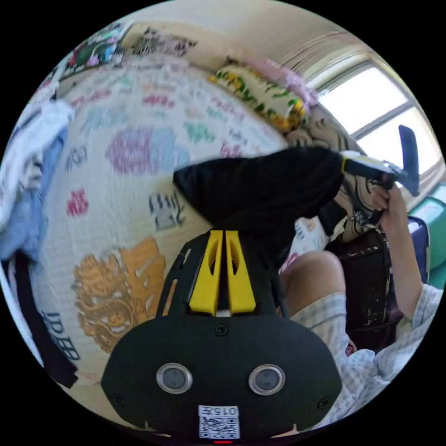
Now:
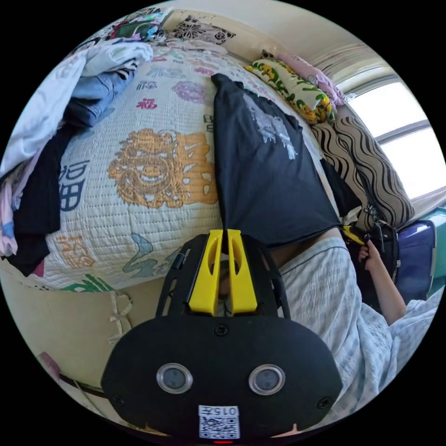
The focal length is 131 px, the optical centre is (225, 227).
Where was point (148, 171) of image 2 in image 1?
[113, 321]
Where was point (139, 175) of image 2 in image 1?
[108, 328]
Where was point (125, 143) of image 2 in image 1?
[76, 288]
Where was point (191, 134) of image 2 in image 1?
[138, 246]
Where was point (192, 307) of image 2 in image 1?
on the gripper
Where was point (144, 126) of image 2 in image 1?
[83, 251]
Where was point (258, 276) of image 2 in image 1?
on the gripper
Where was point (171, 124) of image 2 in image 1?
[111, 235]
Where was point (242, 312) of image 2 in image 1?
on the gripper
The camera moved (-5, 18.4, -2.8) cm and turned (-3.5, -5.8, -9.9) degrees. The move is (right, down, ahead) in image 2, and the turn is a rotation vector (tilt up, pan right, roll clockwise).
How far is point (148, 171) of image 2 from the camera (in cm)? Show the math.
Match in image 1: (113, 321)
Lens distortion: too large to triangulate
Depth ≈ 16.9 cm
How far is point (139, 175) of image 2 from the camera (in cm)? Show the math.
Match in image 1: (108, 328)
Lens distortion: too large to triangulate
Depth ≈ 16.0 cm
